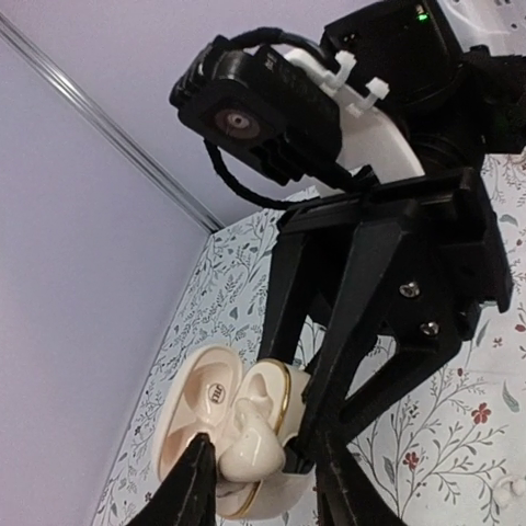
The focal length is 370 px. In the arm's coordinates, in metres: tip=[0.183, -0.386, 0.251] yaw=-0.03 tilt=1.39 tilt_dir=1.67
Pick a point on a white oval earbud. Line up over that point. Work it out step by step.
White oval earbud: pixel (254, 455)
Spot straight below the gripper: (266, 447)
Offset right in the picture: about 0.000 m
Offset up in the picture: about -0.004 m
Picture right, in the arm's axes = (cos(yaw), sin(yaw)) = (cos(-0.03), sin(-0.03)) = (1.000, -0.030)
Picture up, in the arm's axes = (-sin(yaw), cos(yaw)) = (0.030, 1.000)
Move = offset right * picture right + offset up * picture up = 0.000 * (1.000, -0.030) + (-0.004) * (0.030, 1.000) = (0.000, -0.004) m
New position = tip + move = (0.183, -0.386) + (0.000, -0.004) = (0.183, -0.390) m
Length of the move = sqrt(0.000^2 + (-0.004)^2) = 0.004 m
Already lined up (within 0.02 m)? 0.004 < 0.02, so yes
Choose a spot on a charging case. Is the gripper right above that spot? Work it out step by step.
Charging case: pixel (210, 386)
Spot straight below the gripper: (266, 447)
Offset right in the picture: about -0.019 m
Offset up in the picture: about 0.024 m
Picture right, in the arm's axes = (cos(yaw), sin(yaw)) = (cos(-0.03), sin(-0.03)) = (1.000, -0.030)
Picture up, in the arm's axes = (-sin(yaw), cos(yaw)) = (0.030, 1.000)
Move = offset right * picture right + offset up * picture up = -0.019 * (1.000, -0.030) + 0.024 * (0.030, 1.000) = (-0.018, 0.025) m
New position = tip + move = (0.183, -0.386) + (-0.018, 0.025) = (0.165, -0.361) m
Length of the move = sqrt((-0.018)^2 + 0.025^2) = 0.031 m
Lined up (within 0.02 m)? 0.031 >= 0.02, so no
